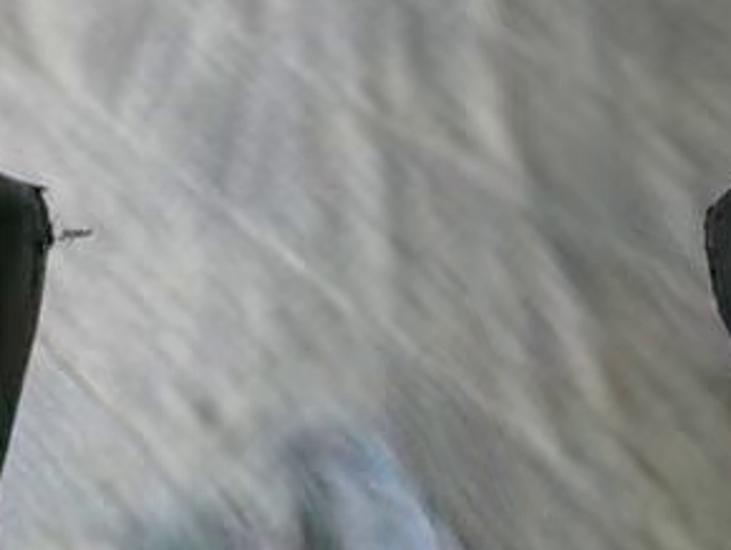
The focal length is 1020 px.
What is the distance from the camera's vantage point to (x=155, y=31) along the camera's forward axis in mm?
581

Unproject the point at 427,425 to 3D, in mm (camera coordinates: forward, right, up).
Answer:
(389, 22, -54)

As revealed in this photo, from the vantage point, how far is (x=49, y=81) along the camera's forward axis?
549 mm

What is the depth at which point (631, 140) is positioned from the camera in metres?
0.501

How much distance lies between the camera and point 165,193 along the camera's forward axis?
1.581ft

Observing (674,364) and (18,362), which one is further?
(674,364)

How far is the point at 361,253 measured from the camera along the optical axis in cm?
45.2

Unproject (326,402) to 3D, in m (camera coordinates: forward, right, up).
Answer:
(0.397, -0.015, -0.047)

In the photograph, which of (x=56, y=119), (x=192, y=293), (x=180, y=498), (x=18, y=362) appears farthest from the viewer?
(x=56, y=119)

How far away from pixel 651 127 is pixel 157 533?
11.89 inches

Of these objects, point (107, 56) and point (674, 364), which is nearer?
point (674, 364)

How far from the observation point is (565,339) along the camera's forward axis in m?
0.416

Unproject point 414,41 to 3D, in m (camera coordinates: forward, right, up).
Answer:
(0.563, 0.027, 0.129)

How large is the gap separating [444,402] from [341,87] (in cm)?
20.7

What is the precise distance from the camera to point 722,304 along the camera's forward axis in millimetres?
111

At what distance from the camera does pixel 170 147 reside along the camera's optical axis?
506mm

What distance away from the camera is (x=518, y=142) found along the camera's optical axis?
502 millimetres

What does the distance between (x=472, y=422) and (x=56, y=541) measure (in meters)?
0.153

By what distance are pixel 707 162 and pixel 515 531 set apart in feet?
0.713

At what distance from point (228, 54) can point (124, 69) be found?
5.8 cm

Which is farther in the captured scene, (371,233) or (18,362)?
(371,233)

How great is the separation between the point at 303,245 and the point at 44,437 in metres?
0.135

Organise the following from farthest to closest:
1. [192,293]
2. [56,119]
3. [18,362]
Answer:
[56,119] > [192,293] > [18,362]
